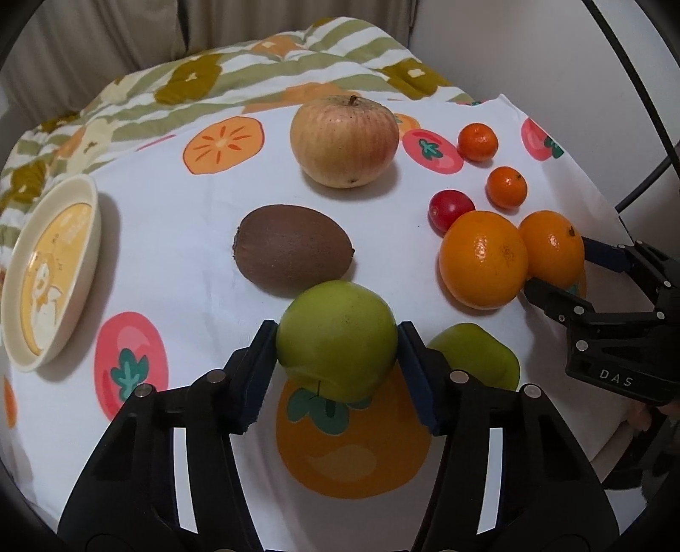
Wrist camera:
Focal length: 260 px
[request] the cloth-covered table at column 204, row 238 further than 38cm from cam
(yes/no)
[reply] No.
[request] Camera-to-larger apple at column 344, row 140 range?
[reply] About 13.7cm.
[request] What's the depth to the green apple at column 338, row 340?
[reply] About 9.3cm.
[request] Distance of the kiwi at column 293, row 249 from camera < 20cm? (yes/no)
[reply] Yes.
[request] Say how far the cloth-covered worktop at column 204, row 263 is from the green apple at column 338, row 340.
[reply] About 11.0cm.
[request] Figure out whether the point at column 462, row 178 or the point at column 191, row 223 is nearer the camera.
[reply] The point at column 191, row 223.
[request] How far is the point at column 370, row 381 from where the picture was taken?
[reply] About 9.6cm.
